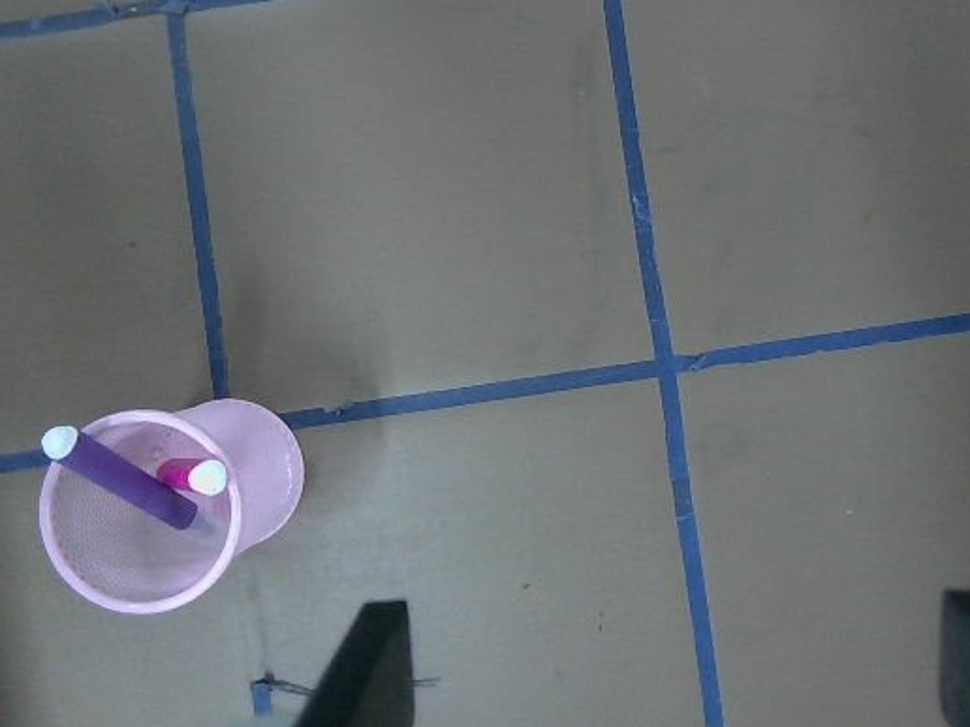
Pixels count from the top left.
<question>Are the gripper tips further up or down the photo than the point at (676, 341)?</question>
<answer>Down.</answer>
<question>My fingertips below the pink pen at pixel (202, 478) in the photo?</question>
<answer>Yes.</answer>
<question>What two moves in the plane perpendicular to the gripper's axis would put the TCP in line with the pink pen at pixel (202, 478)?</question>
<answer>0.184 metres left / 0.041 metres down.</answer>
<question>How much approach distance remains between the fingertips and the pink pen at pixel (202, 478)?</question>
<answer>Approximately 0.207 metres.</answer>
